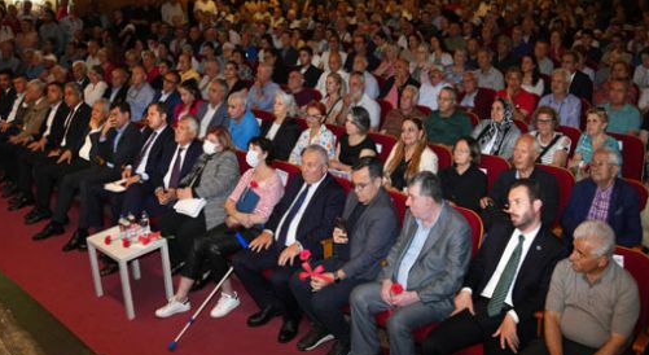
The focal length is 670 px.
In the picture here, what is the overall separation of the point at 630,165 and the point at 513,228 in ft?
7.73

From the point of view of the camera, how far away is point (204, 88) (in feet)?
28.1

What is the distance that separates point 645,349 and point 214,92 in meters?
4.83

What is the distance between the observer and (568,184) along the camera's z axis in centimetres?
451

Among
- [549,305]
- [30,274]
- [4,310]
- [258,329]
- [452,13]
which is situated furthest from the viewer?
[452,13]

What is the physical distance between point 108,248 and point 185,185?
823 millimetres

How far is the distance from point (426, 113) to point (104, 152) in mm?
3036

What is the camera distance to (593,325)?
9.84 ft

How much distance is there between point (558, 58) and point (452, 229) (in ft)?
19.9

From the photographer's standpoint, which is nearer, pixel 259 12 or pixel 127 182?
pixel 127 182

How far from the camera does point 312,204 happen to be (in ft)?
14.0

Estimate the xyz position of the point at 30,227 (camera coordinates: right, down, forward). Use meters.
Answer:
(-2.68, 0.45, 6.10)

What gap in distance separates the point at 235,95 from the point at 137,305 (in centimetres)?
220

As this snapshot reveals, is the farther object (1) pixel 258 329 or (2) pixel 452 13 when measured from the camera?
(2) pixel 452 13

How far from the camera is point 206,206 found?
16.0ft

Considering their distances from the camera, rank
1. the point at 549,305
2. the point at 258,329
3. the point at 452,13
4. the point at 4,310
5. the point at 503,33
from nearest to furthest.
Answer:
1. the point at 4,310
2. the point at 549,305
3. the point at 258,329
4. the point at 503,33
5. the point at 452,13

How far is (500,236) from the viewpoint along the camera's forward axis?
3475 millimetres

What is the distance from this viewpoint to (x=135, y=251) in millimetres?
4431

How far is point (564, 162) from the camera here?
195 inches

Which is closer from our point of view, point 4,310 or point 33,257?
point 4,310

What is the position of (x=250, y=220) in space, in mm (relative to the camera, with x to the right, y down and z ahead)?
(-496, 291, 4486)

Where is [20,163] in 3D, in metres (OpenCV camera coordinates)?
(-3.09, -0.14, 6.79)

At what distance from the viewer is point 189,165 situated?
5278mm
